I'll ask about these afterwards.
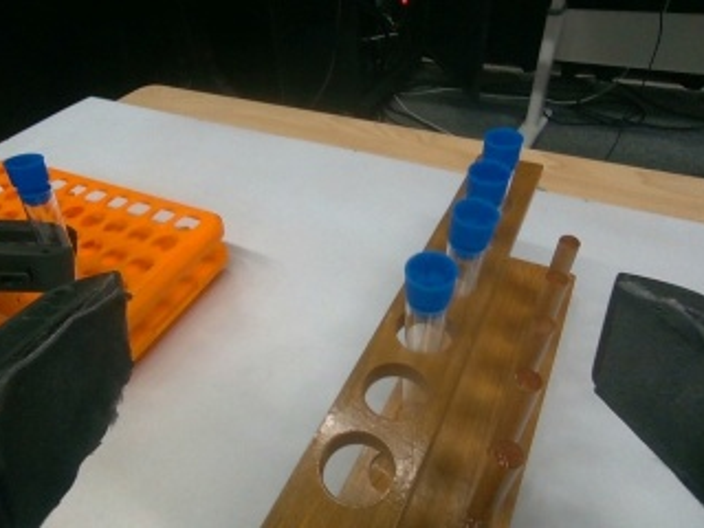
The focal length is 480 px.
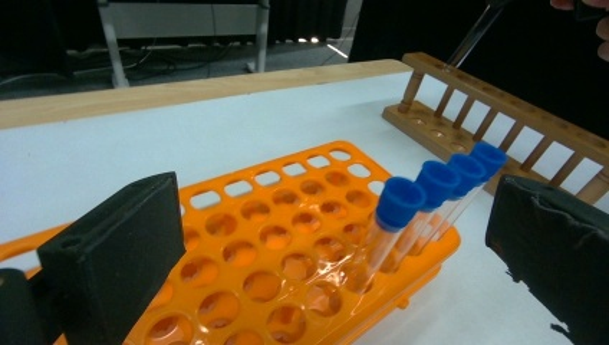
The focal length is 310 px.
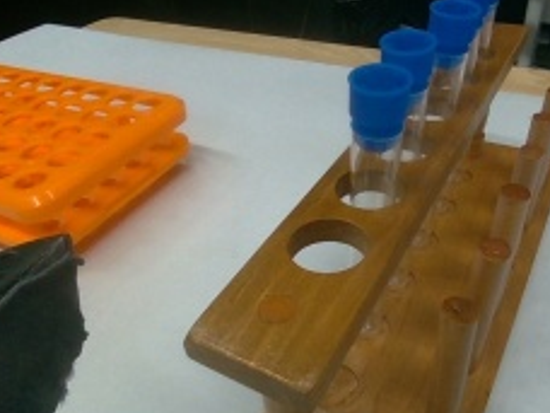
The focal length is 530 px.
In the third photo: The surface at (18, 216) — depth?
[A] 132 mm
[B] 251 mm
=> [B]
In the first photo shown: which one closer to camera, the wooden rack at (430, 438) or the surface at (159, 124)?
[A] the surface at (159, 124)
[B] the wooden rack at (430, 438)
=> [B]
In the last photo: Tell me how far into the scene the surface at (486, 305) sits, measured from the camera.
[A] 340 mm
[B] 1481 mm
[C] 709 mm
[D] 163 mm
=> [D]
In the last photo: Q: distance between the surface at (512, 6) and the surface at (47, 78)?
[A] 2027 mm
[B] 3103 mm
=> [A]
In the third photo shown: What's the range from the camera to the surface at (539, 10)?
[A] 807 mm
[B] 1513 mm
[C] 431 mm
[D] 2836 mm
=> [B]
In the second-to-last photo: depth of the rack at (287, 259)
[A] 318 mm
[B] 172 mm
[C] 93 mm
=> [B]
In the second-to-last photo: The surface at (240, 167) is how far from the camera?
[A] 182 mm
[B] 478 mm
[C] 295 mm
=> [C]
